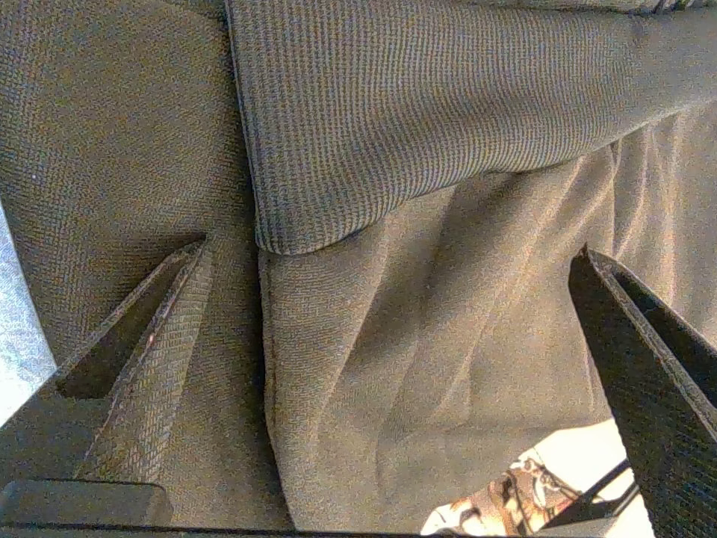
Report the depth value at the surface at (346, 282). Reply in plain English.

The estimated depth of the surface at (346, 282) from the camera is 130 mm.

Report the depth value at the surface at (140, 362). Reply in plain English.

The estimated depth of the surface at (140, 362) from the camera is 83 mm.

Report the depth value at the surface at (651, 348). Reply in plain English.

The estimated depth of the surface at (651, 348) from the camera is 89 mm.

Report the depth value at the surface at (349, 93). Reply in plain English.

The estimated depth of the surface at (349, 93) from the camera is 120 mm.

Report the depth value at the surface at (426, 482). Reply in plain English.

The estimated depth of the surface at (426, 482) from the camera is 226 mm.

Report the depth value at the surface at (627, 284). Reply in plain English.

The estimated depth of the surface at (627, 284) from the camera is 107 mm.

